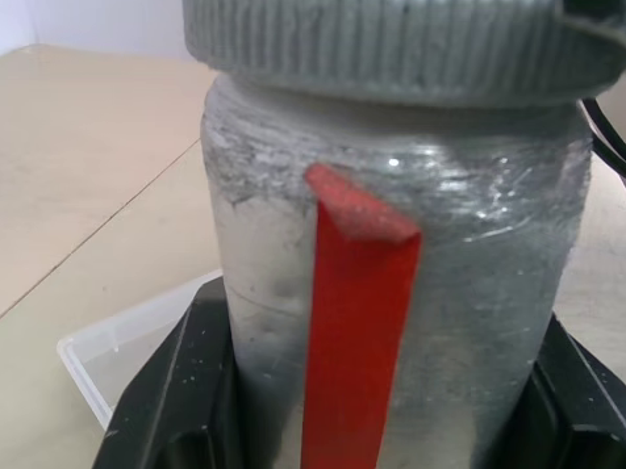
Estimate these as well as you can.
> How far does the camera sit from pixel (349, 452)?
6.1 cm
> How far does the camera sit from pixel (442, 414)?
6.0 cm
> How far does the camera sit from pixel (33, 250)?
32.3 cm
